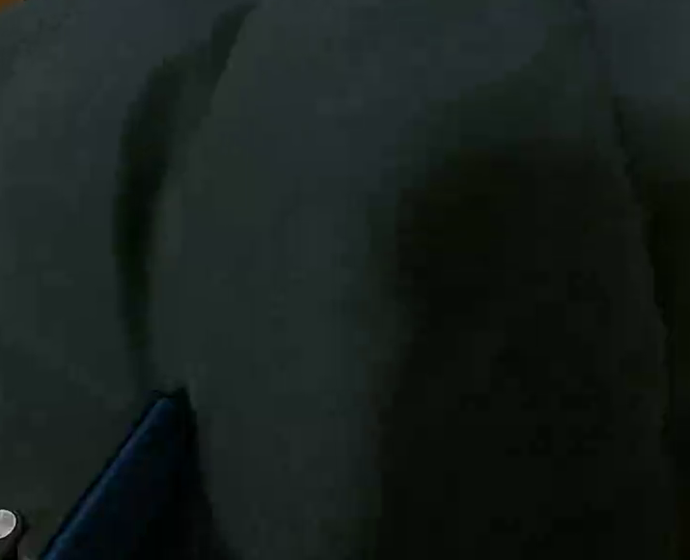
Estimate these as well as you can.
Q1. In terms of depth, which comes first from the camera: point (335,464) or point (270,91)?
A1. point (335,464)

Q2. What's the depth of point (442,105) in this frame in millimeters? Leave out the unit.
A2. 96

Q3. Work out how far point (335,97) is from the camera's viewpoint. (Unit: millimeters) Leave out the unit.
A3. 105

Q4. What's the range from the camera to point (112,213) in millimeters? Leave out the unit.
A4. 136

Q5. Say which is more distant from the camera: point (138,79) or point (405,514).
A5. point (138,79)

